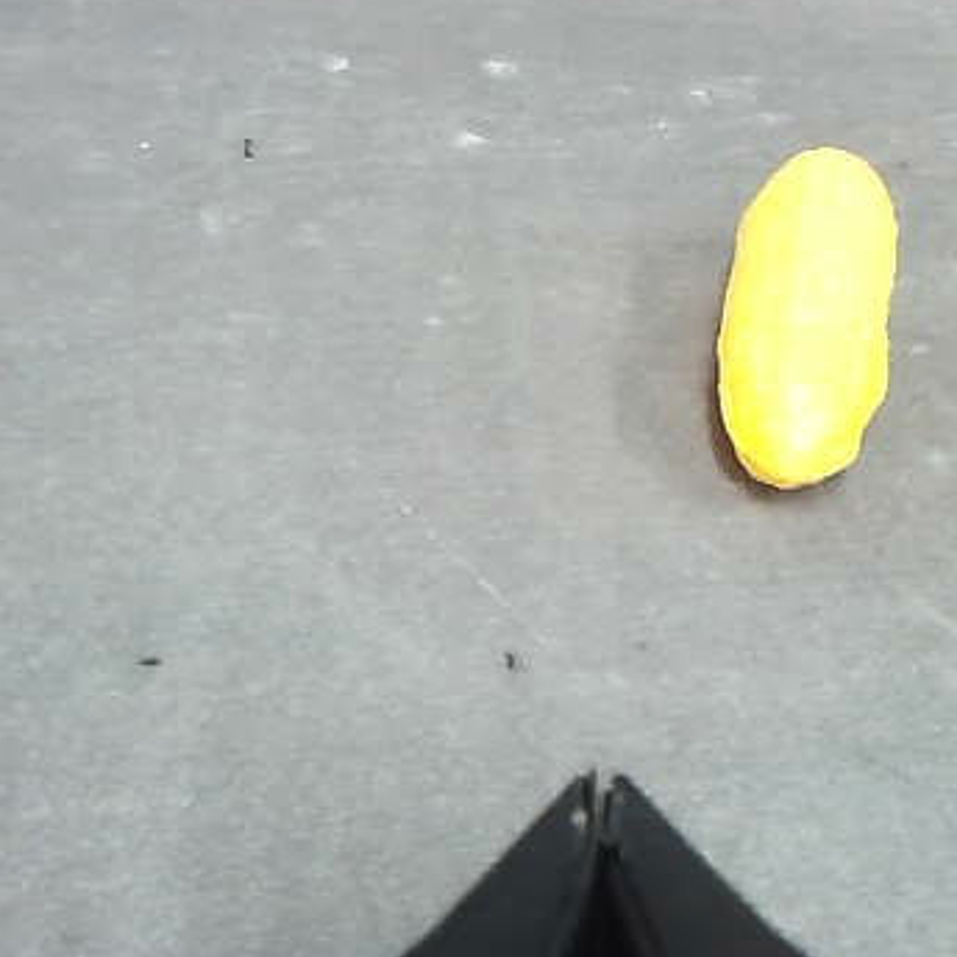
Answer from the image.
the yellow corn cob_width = 4.0cm
